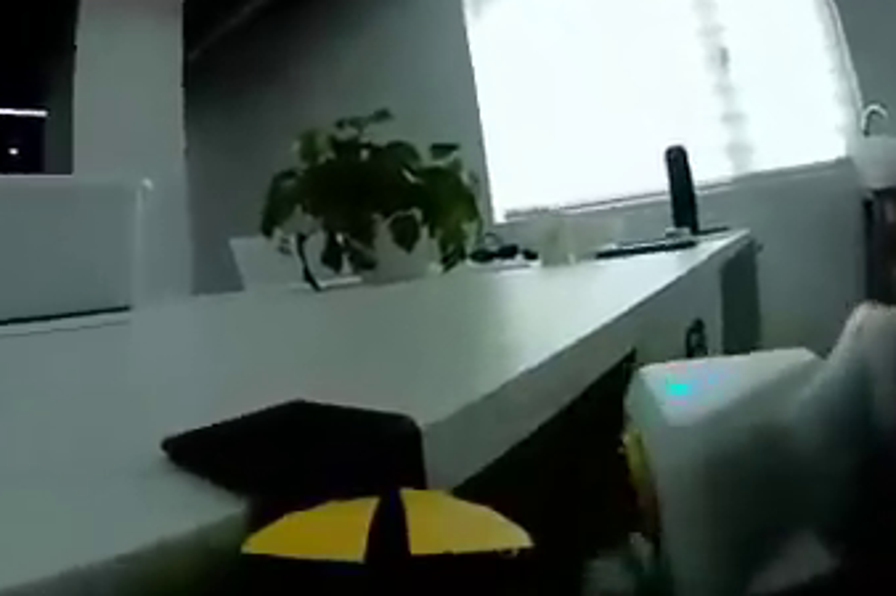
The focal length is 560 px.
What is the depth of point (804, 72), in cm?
174.2
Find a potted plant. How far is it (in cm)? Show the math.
Location: (369, 194)
Endpoints: (266, 203), (472, 183)
Size in pixels = √((472 − 266)² + (203 − 183)²) = 207 px
Physical size ≈ 39.2 cm
Depth = focal length × physical size / size in pixels = 560 × 39.2 / 207 = 106.0 cm
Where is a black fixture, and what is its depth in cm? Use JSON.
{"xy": [298, 438], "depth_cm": 13.0}
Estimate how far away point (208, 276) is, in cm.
427.6
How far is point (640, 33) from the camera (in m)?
2.209
